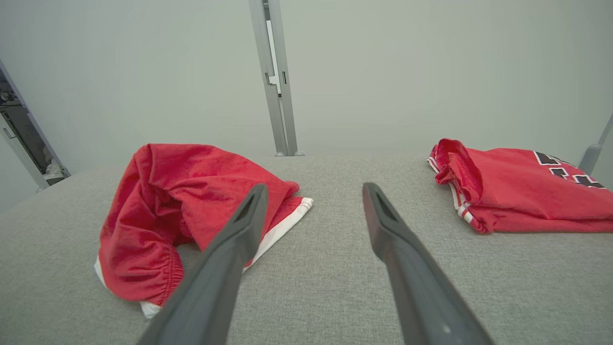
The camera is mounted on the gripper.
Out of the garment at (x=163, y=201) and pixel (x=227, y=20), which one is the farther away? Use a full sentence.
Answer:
Depth comparison of the garment at (x=163, y=201) and pixel (x=227, y=20): the farther is pixel (x=227, y=20).
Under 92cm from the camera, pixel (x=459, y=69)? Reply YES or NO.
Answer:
YES
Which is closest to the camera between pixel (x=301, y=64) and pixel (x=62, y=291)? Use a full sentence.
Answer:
In the depth comparison of pixel (x=301, y=64) and pixel (x=62, y=291), the closer one is pixel (x=62, y=291).
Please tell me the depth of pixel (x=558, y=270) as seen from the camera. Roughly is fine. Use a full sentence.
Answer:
Measured from the camera, pixel (x=558, y=270) is 21cm away.
